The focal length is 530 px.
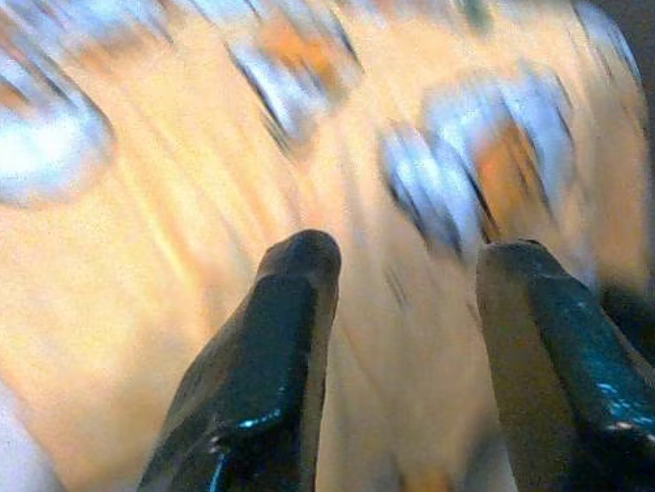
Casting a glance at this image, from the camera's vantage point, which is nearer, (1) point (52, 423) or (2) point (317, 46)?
(1) point (52, 423)

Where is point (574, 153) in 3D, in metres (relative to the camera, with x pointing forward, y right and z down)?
(0.578, 0.281, -0.105)

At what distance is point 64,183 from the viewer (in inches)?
12.32

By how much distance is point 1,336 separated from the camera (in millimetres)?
241

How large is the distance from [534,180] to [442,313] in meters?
0.190

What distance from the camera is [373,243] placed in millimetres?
374

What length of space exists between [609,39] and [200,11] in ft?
1.862

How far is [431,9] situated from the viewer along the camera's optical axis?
65.2 centimetres

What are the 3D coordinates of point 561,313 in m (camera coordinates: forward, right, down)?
(0.070, 0.031, 0.009)

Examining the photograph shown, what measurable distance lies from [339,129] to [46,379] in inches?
10.30

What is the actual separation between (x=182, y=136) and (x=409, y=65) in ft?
0.868

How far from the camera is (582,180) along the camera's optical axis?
0.596 m

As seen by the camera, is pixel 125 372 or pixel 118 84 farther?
pixel 118 84

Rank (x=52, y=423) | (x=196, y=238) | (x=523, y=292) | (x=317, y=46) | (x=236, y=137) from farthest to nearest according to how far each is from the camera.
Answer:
(x=317, y=46) > (x=236, y=137) > (x=196, y=238) > (x=52, y=423) > (x=523, y=292)

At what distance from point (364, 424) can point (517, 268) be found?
0.324 meters

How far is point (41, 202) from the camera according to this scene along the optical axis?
0.299 m

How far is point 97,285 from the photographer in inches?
10.41

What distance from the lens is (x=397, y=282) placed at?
390mm

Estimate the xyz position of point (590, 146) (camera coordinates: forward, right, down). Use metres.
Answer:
(0.609, 0.315, -0.119)

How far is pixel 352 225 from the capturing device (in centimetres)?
36.3

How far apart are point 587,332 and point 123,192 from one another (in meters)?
0.291

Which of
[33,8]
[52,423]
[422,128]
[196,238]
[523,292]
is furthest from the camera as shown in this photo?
[33,8]

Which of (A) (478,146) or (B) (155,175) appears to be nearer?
(B) (155,175)
